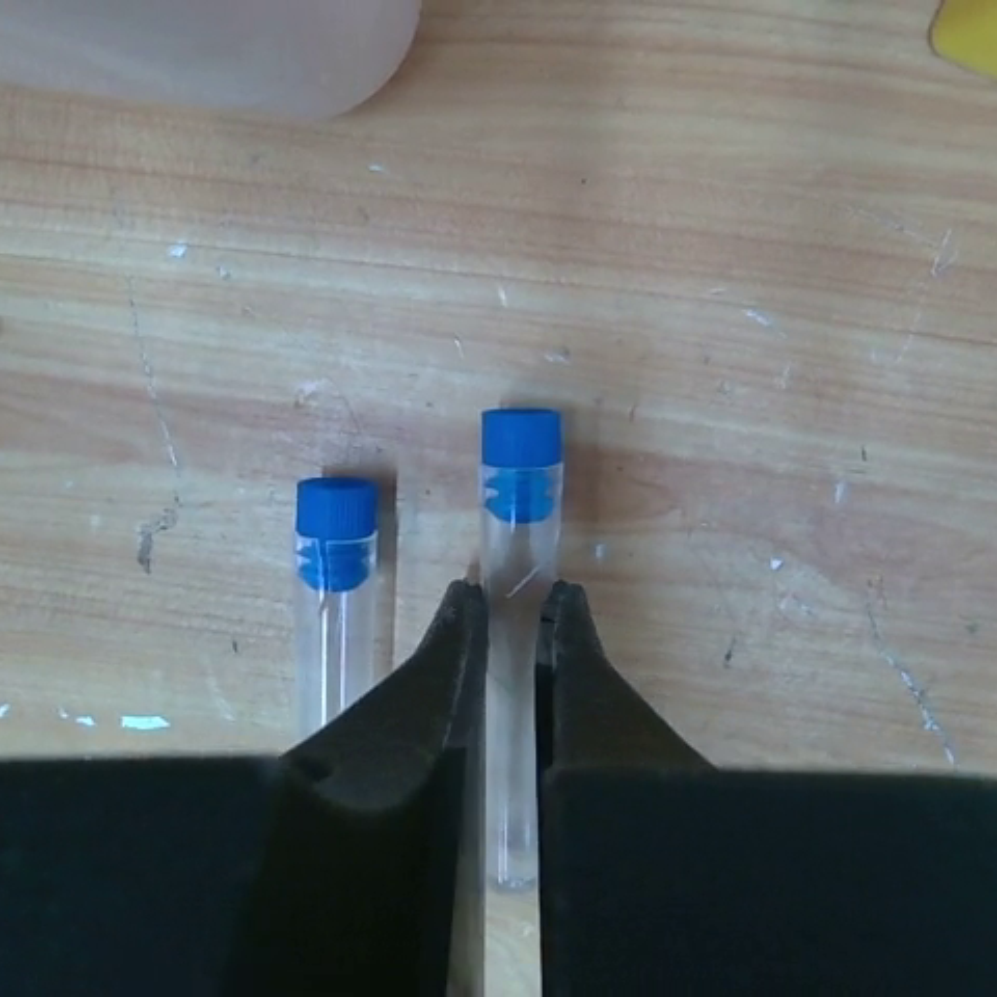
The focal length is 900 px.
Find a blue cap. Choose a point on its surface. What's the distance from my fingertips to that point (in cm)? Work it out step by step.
Where the fingertips would meet: pixel (525, 611), depth ≈ 14.9 cm
Blue cap: pixel (522, 430), depth ≈ 13.9 cm
Ahead = object depth - fingertip depth = 13.9 - 14.9 = -1.0 cm
Right of the fingertips ≈ 0.0 cm
Down from the fingertips ≈ -2.9 cm
Total distance = √(ahead² + right² + down²) = √((-1.0)² + 0.0² + (-2.9)²) = 3.1 cm
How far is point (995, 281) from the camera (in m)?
0.140
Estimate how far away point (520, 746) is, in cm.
8.2
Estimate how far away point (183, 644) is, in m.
0.157
